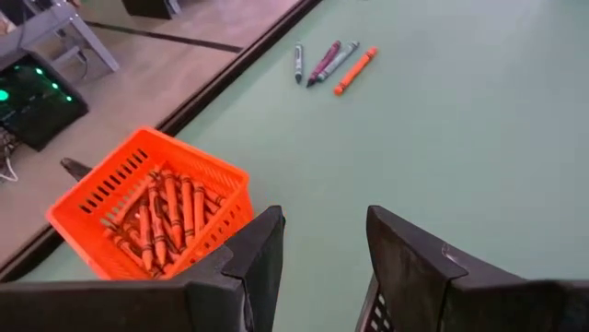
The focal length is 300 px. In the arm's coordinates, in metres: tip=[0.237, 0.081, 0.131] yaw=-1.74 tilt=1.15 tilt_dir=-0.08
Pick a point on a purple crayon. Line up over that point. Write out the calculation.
Purple crayon: at (332, 52)
Where the gripper would land: (348, 319)
Gap right in the picture ≈ 0.020 m, ignoring height (the point only appears left of the landing spot because of the viewpoint)
Gap up in the picture ≈ 0.291 m
Picture right, in the arm's axes = (cos(yaw), sin(yaw)) = (cos(-1.74), sin(-1.74)) = (-0.168, -0.986)
Picture up, in the arm's axes = (-sin(yaw), cos(yaw)) = (0.986, -0.168)
Move = gap right × picture right + gap up × picture up = 0.020 × (-0.168, -0.986) + 0.291 × (0.986, -0.168) = (0.284, -0.069) m
Target = tip + move = (0.237, 0.081) + (0.284, -0.069) = (0.521, 0.012) m
Distance to move = √(0.284² + (-0.069)²) = 0.292 m
Lined up before the move (within 0.02 m)? 0.292 ≥ 0.02, so no
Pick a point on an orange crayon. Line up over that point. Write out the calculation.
Orange crayon: at (364, 60)
Where the gripper would land: (348, 319)
Gap right in the picture ≈ 0.053 m
Gap up in the picture ≈ 0.259 m
Picture right, in the arm's axes = (cos(yaw), sin(yaw)) = (cos(-1.74), sin(-1.74)) = (-0.168, -0.986)
Picture up, in the arm's axes = (-sin(yaw), cos(yaw)) = (0.986, -0.168)
Move = gap right × picture right + gap up × picture up = 0.053 × (-0.168, -0.986) + 0.259 × (0.986, -0.168) = (0.246, -0.096) m
Target = tip + move = (0.237, 0.081) + (0.246, -0.096) = (0.483, -0.015) m
Distance to move = √(0.246² + (-0.096)²) = 0.264 m
Lined up before the move (within 0.02 m)? 0.264 ≥ 0.02, so no
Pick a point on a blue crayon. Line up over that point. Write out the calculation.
Blue crayon: at (352, 45)
Where the gripper would land: (348, 319)
Gap right in the picture ≈ 0.046 m
Gap up in the picture ≈ 0.297 m
Picture right, in the arm's axes = (cos(yaw), sin(yaw)) = (cos(-1.74), sin(-1.74)) = (-0.168, -0.986)
Picture up, in the arm's axes = (-sin(yaw), cos(yaw)) = (0.986, -0.168)
Move = gap right × picture right + gap up × picture up = 0.046 × (-0.168, -0.986) + 0.297 × (0.986, -0.168) = (0.285, -0.095) m
Target = tip + move = (0.237, 0.081) + (0.285, -0.095) = (0.522, -0.014) m
Distance to move = √(0.285² + (-0.095)²) = 0.300 m
Lined up before the move (within 0.02 m)? 0.300 ≥ 0.02, so no
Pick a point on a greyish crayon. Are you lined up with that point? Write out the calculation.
Greyish crayon: at (299, 45)
Where the gripper would land: (348, 319)
Gap right in the picture ≈ -0.019 m
Gap up in the picture ≈ 0.321 m
Picture right, in the arm's axes = (cos(yaw), sin(yaw)) = (cos(-1.74), sin(-1.74)) = (-0.168, -0.986)
Picture up, in the arm's axes = (-sin(yaw), cos(yaw)) = (0.986, -0.168)
Move = gap right × picture right + gap up × picture up = -0.019 × (-0.168, -0.986) + 0.321 × (0.986, -0.168) = (0.320, -0.035) m
Target = tip + move = (0.237, 0.081) + (0.320, -0.035) = (0.557, 0.046) m
Distance to move = √(0.320² + (-0.035)²) = 0.322 m
Lined up (within 0.02 m)? 0.322 ≥ 0.02, so no
